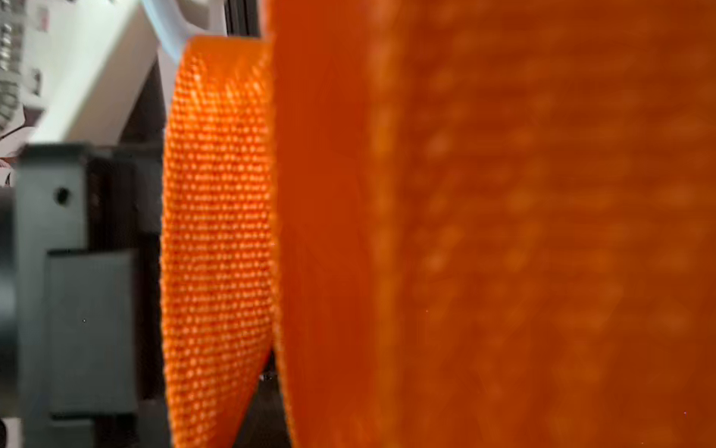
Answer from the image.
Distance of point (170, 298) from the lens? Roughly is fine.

It's about 8 cm away.

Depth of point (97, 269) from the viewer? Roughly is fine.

Approximately 9 cm.

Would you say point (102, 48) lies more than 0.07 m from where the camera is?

yes

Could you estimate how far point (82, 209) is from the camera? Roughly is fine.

About 9 cm.

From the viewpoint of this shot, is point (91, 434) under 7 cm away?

no

